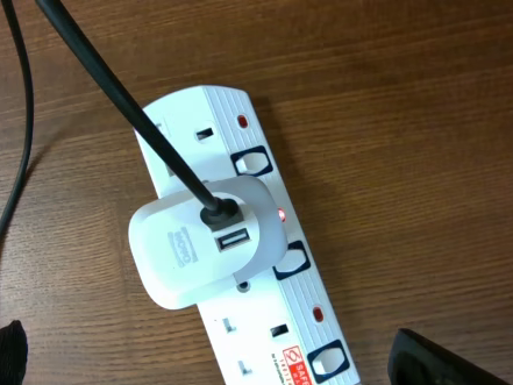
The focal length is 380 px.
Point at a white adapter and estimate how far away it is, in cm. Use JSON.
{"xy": [194, 261], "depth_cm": 16.1}
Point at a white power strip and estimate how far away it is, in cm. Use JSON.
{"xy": [277, 341], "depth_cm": 18.8}
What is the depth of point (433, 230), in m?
0.208
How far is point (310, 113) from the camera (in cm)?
22.1
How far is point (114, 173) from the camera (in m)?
0.230
